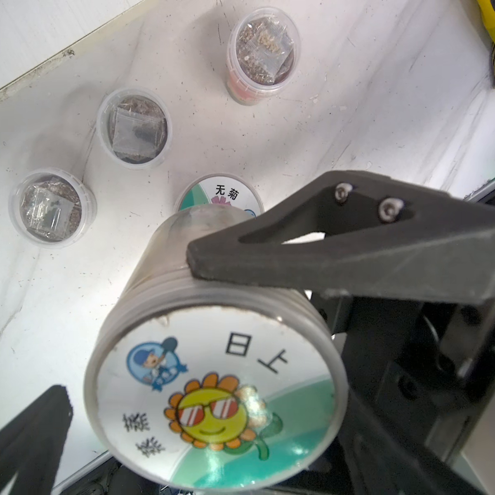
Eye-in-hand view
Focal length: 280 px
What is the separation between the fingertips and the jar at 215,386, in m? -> 0.017
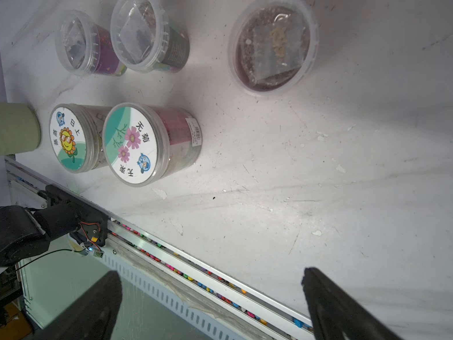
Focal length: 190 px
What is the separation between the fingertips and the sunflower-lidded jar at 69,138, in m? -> 0.253
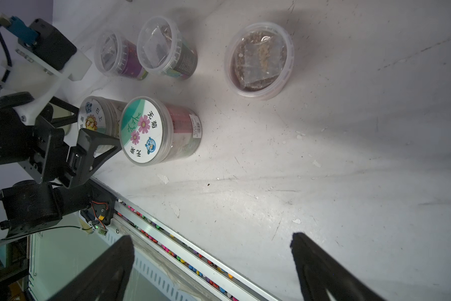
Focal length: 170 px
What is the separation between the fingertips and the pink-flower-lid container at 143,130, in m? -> 0.161
